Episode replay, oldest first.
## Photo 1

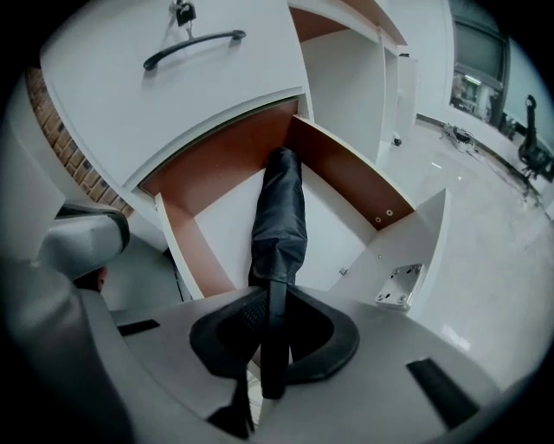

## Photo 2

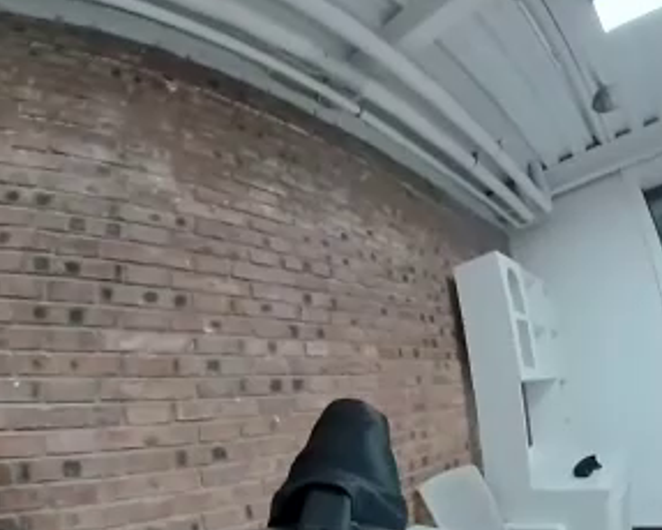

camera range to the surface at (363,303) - 54.7 in.
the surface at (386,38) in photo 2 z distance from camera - 61.3 in.
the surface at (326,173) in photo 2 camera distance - 60.8 in.
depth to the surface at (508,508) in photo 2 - 50.2 in.
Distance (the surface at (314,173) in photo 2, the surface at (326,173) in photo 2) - 3.0 in.
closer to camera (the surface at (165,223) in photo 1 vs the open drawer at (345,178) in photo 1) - The surface at (165,223) in photo 1.
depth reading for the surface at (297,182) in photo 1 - 7.2 in.
